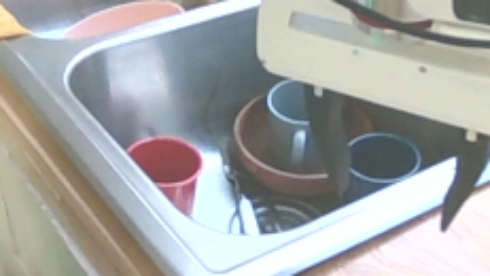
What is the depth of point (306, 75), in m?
0.555
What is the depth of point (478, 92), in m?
0.485
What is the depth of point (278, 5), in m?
0.536
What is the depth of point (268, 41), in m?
0.558
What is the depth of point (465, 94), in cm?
49.1
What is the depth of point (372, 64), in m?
0.519
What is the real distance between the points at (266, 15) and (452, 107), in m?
0.135
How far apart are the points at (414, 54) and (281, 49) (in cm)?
9.6
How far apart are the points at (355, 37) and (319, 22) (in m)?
0.026
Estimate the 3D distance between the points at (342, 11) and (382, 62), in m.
0.040
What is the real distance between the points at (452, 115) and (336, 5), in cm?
9.7
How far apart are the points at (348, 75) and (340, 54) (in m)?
0.015
